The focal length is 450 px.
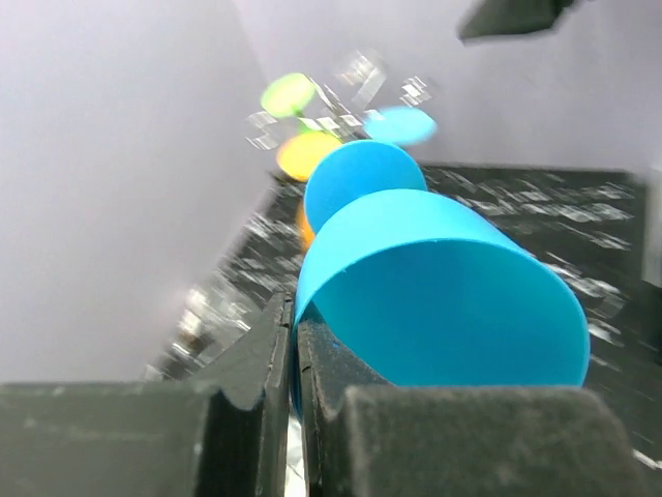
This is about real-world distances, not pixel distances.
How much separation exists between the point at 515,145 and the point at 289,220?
0.481 meters

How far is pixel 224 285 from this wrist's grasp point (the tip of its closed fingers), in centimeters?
40.8

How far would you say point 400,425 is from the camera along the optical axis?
0.105ft

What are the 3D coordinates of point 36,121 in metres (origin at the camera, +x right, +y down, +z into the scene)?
(-0.406, -0.175, 0.587)

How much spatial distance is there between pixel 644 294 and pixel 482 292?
0.656 metres

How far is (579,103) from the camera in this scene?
2.535ft

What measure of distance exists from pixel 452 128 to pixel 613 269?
0.383 metres

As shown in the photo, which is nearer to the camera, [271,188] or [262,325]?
[262,325]

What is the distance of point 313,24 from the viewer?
0.847 metres

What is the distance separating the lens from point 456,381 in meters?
0.156

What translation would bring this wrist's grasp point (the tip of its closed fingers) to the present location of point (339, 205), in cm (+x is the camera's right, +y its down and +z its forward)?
(1.8, -4.4, 11.8)

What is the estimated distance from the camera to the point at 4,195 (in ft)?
1.840

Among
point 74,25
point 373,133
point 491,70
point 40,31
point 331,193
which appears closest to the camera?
point 331,193

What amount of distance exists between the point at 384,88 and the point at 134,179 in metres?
0.503

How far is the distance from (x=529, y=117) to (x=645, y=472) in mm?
572

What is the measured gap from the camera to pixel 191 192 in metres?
0.852

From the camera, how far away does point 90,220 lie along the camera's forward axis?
672 millimetres

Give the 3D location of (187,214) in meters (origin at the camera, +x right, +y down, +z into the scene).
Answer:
(-0.278, -0.065, 0.851)

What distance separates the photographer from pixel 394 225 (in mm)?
127

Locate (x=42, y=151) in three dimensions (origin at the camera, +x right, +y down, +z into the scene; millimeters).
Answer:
(-405, -136, 599)

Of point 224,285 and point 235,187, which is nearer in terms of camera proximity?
point 224,285

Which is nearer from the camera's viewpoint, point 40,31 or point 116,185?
point 40,31

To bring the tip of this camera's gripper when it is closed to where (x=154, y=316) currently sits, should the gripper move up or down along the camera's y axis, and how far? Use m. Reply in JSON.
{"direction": "down", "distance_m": 0.106}

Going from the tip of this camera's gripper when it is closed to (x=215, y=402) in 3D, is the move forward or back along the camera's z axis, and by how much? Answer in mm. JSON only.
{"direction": "back", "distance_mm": 113}

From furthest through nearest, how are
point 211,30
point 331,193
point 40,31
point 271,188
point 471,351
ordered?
point 271,188 > point 211,30 > point 40,31 > point 331,193 > point 471,351

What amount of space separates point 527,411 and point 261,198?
1036 millimetres

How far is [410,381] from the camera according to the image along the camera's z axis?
0.159 meters
